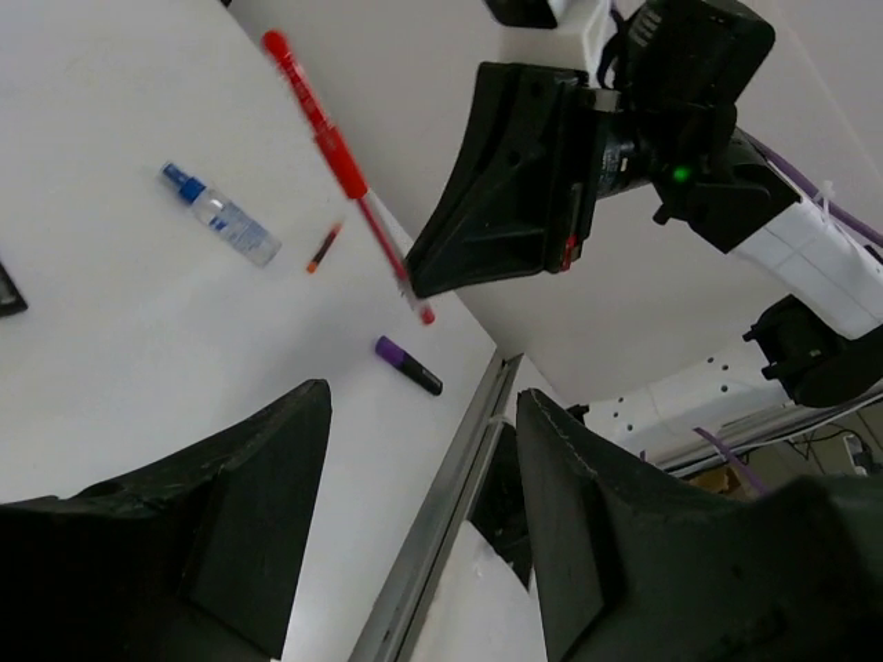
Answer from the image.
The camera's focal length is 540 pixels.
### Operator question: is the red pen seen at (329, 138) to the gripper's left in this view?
yes

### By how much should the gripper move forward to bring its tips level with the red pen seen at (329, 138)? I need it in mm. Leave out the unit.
101

